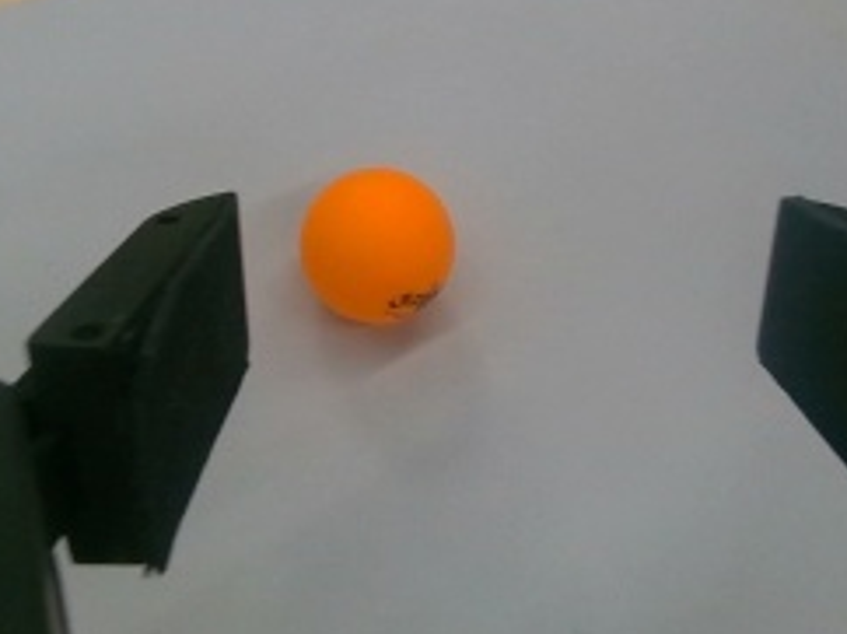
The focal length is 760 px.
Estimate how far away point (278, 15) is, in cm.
26.7
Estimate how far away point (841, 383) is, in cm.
8.7
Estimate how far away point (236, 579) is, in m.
0.169
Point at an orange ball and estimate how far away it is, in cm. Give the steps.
Position in the image: (379, 225)
Opposite edges: (378, 169), (378, 324)
Size in pixels = 324 - 169 = 155 px
Physical size ~ 3.9 cm
Depth = focal length * physical size / size in pixels = 760 * 3.9 / 155 = 19.1 cm
